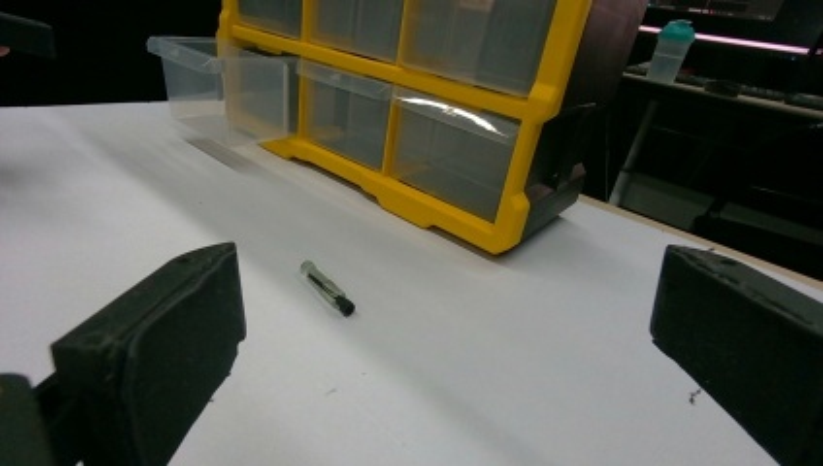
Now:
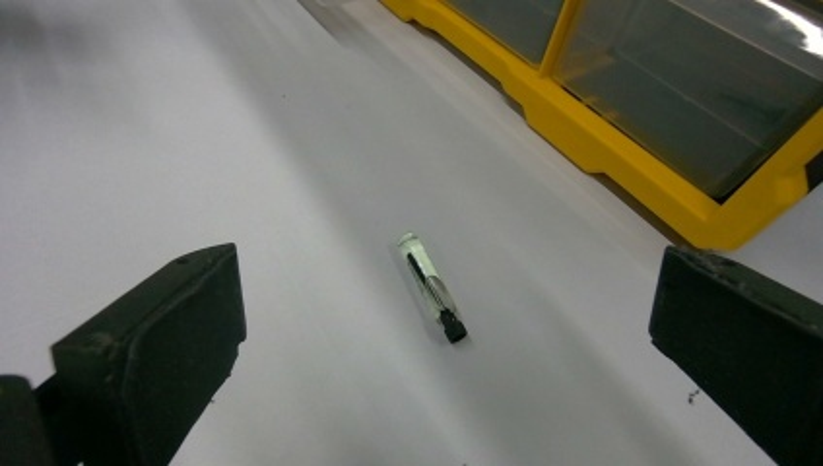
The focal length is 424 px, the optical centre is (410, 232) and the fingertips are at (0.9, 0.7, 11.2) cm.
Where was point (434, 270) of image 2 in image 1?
[327, 278]
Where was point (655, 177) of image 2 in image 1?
[460, 218]
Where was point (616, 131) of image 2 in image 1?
[436, 199]
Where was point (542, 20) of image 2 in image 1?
[378, 144]
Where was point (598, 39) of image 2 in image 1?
[417, 156]
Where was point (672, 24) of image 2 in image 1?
[461, 149]
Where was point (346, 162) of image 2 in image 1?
[255, 234]
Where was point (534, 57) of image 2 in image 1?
[377, 166]
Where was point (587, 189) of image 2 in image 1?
[425, 237]
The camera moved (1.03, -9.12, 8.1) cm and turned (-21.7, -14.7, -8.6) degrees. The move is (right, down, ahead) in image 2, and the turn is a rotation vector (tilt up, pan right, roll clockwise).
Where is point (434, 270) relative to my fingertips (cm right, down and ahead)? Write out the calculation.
Same point in image 1: (327, 278)
Lens distortion: small
With the camera's turn undone = (327, 278) rotated by (21.7, 14.7, 8.6) degrees = (443, 110)
Shift in y = 110 - 270 = -160 px
Pixels from centre = 110 - 232 = -122 px
Depth = (focal length * move down - pixels from centre * move ahead) / shift = (424 * (-9.12) - (-122) * 8.1) / (-160) = (-3866.88 - (-988.2)) / (-160) = -2878.68 / (-160) = 18.0 cm
Right of the camera = (x - centre x) * depth / focal length = (434 - 410) * 18.0 / 424 = 1.0 cm
Down from the camera = (y - centre y) * depth / focal length = (270 - 232) * 18.0 / 424 = 1.6 cm
Offset = (right, down, depth) - fingertips = (1.0, 1.6, 18.0) - (0.9, 0.7, 11.2) = (0.1, 0.9, 6.8) cm
Between the fingers? no
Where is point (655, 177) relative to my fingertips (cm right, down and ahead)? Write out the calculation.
Same point in image 1: (460, 218)
Lens distortion: small
With the camera's turn undone = (460, 218) rotated by (21.7, 14.7, 8.6) degrees = (603, 58)
Shift in y = 58 - 177 = -119 px
Pixels from centre = 58 - 232 = -174 px
Depth = (focal length * move down - pixels from centre * move ahead) / shift = (424 * (-9.12) - (-174) * 8.1) / (-119) = (-3866.88 - (-1409.4)) / (-119) = -2457.48 / (-119) = 20.7 cm
Right of the camera = (x - centre x) * depth / focal length = (655 - 410) * 20.7 / 424 = 12.0 cm
Down from the camera = (y - centre y) * depth / focal length = (177 - 232) * 20.7 / 424 = -2.7 cm
Offset = (right, down, depth) - fingertips = (12.0, -2.7, 20.7) - (0.9, 0.7, 11.2) = (11.1, -3.4, 9.5) cm
Between the fingers? no
